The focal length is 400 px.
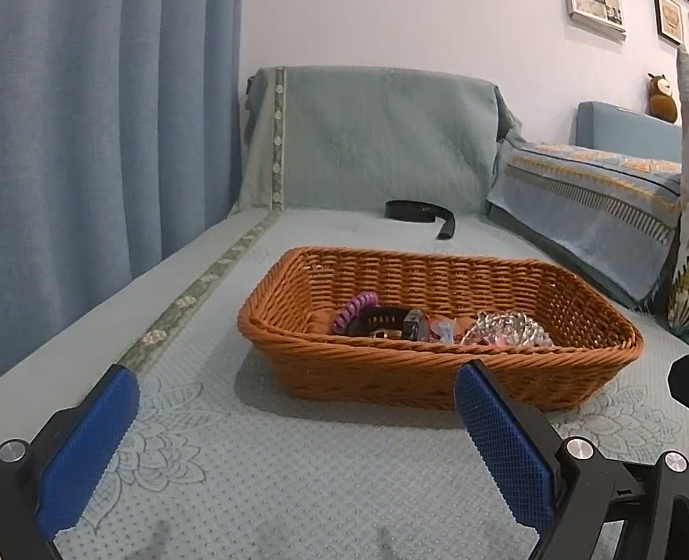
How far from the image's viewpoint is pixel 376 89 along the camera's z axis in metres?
1.096

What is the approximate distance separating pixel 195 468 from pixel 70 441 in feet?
0.507

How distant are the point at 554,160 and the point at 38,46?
3.334ft

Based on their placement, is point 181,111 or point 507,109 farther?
point 507,109

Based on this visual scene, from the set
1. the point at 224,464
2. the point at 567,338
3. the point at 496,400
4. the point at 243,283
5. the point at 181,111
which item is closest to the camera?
the point at 496,400

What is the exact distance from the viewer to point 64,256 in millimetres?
481

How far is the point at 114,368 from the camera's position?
9.6cm

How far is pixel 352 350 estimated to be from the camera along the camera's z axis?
0.721 feet

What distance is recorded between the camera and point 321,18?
113.8 cm

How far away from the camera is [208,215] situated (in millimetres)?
981

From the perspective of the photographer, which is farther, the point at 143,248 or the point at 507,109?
the point at 507,109

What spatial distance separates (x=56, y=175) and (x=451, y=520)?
607mm

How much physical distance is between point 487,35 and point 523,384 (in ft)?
4.496

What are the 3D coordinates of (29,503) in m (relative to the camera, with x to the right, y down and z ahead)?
(-0.056, 0.044, 0.047)

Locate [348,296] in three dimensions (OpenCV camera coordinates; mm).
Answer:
(4, 16, 392)

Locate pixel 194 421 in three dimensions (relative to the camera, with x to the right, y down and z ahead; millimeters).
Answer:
(-97, 96, 239)

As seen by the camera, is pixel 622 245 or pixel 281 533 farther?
pixel 622 245

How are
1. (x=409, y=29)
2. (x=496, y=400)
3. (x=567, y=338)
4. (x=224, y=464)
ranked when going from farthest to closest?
(x=409, y=29) → (x=567, y=338) → (x=224, y=464) → (x=496, y=400)

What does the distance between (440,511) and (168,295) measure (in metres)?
0.395

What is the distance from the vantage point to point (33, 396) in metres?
0.238

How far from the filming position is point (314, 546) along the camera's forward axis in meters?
0.159

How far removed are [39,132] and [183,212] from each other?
469 mm

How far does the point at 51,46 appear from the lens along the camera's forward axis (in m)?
0.367
